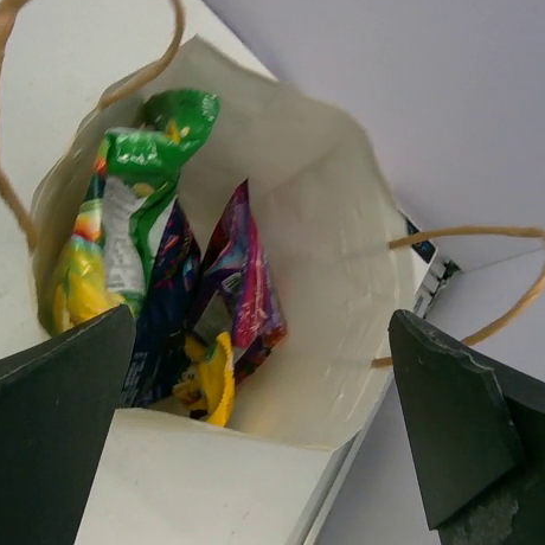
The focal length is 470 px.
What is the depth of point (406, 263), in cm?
27.9
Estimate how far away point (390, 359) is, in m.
0.25
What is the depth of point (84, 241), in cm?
19.2
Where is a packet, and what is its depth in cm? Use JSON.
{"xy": [236, 301], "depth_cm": 34.3}
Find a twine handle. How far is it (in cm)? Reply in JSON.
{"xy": [470, 230], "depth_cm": 61.8}
